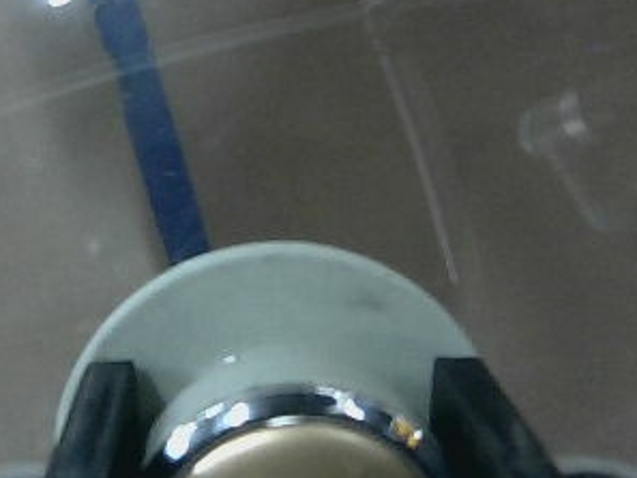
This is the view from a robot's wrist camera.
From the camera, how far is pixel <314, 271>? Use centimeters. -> roughly 14.8 cm
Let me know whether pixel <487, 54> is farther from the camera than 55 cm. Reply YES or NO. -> NO
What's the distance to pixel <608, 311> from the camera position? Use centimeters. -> roughly 24.7 cm
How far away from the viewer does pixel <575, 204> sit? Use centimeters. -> roughly 24.1 cm
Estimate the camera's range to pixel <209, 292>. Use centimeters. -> roughly 14.5 cm
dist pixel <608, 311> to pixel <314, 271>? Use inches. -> roughly 4.8 in
